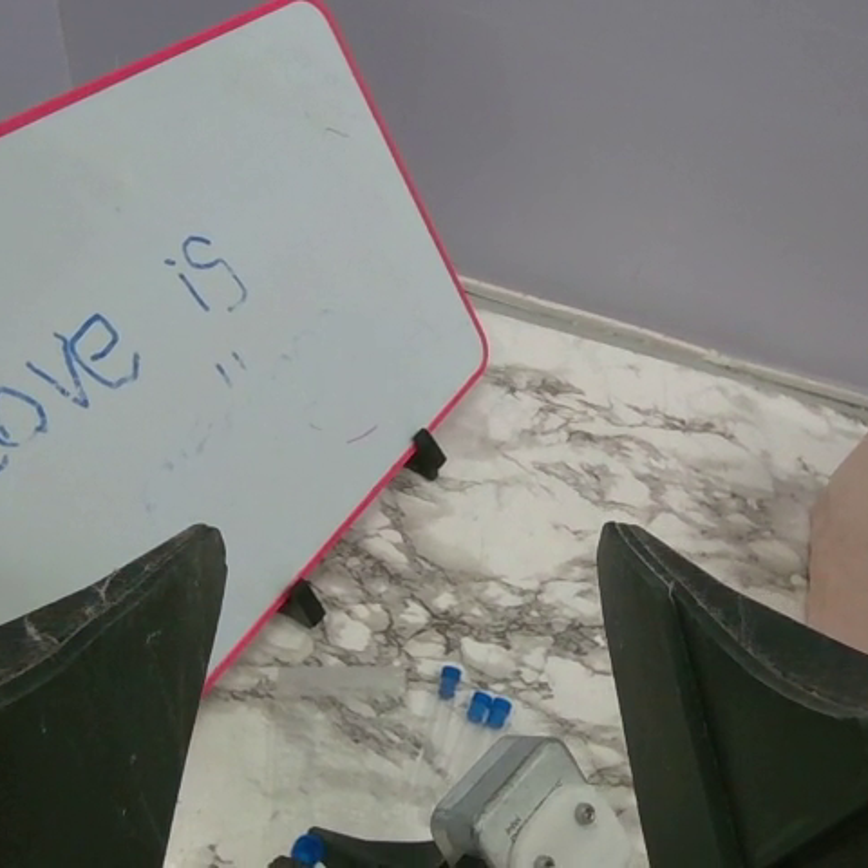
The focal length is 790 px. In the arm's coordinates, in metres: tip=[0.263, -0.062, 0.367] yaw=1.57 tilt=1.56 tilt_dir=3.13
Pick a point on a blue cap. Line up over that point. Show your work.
Blue cap: at (449, 669)
Going straight down, the gripper lands: below the image
Error right in the image: about 0.089 m
Error up in the image: about 0.125 m
Image right, in the arm's axes = (cos(yaw), sin(yaw)) = (cos(1.57), sin(1.57)) = (0.001, 1.000)
Image up, in the arm's axes = (-sin(yaw), cos(yaw)) = (-1.000, 0.001)
Move = error right * image right + error up * image up = 0.089 * (0.001, 1.000) + 0.125 * (-1.000, 0.001) = (-0.125, 0.089) m
Target = tip + move = (0.263, -0.062) + (-0.125, 0.089) = (0.138, 0.027) m
Distance to move = sqrt((-0.125)^2 + 0.089^2) = 0.153 m
Lined up to begin with (within 0.02 m)? 0.153 >= 0.02, so no
